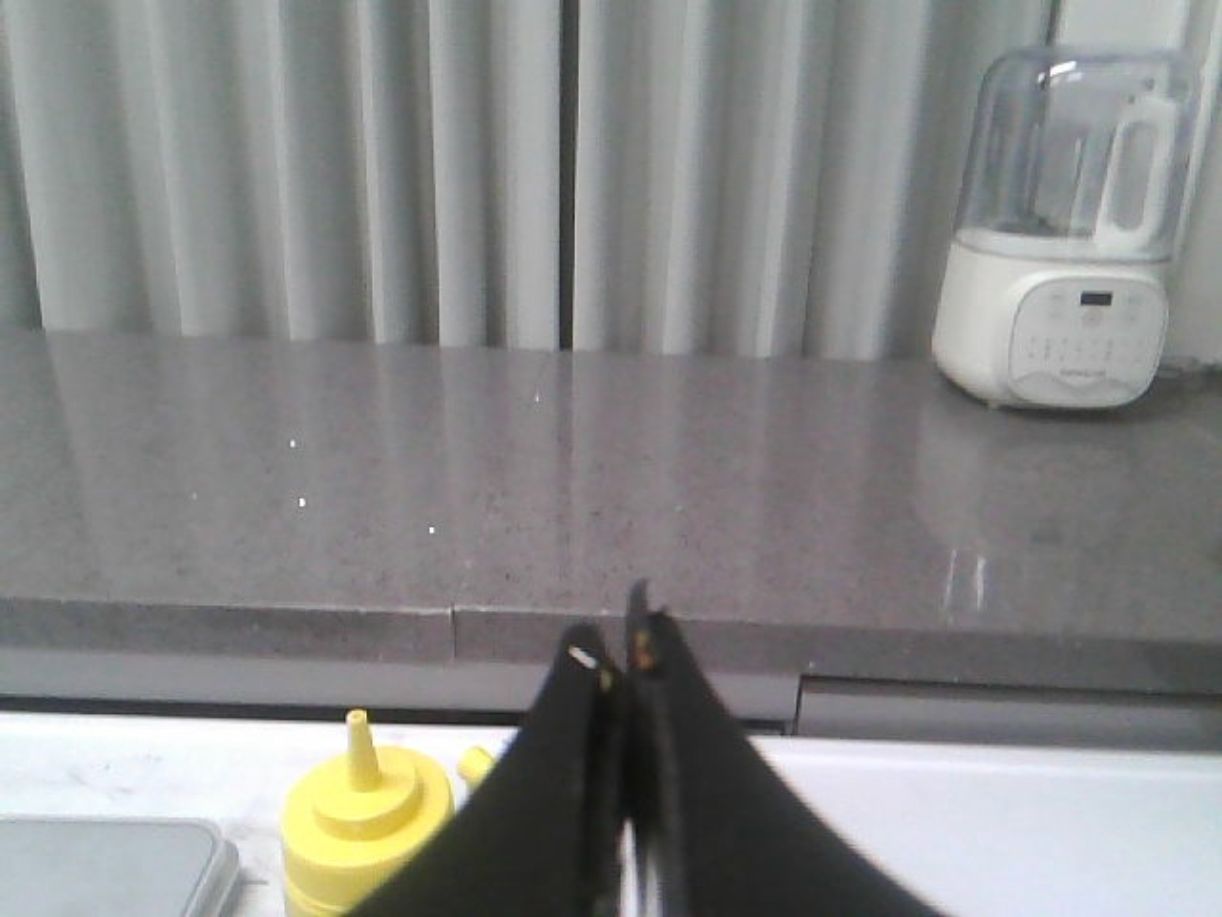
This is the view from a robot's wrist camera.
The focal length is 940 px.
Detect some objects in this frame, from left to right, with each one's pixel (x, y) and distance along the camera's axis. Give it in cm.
1. gray tray: [48, 866], 47.2 cm
2. white blender: [1053, 295], 92.5 cm

